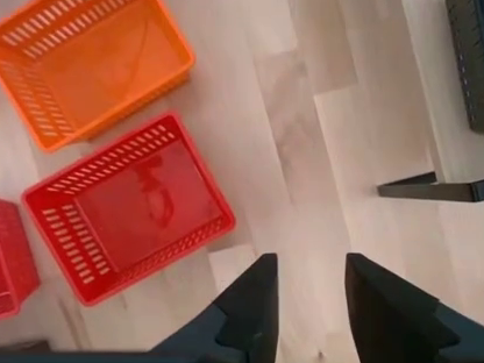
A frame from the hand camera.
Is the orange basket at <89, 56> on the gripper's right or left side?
left
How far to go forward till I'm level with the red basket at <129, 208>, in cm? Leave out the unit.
25.2
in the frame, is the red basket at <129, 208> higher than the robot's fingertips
yes
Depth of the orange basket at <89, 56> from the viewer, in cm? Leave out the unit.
35.7
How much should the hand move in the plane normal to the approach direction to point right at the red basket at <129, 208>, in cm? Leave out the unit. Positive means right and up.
(-15.0, -7.4)
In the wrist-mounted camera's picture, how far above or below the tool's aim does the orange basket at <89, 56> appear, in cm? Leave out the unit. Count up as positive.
+6.6
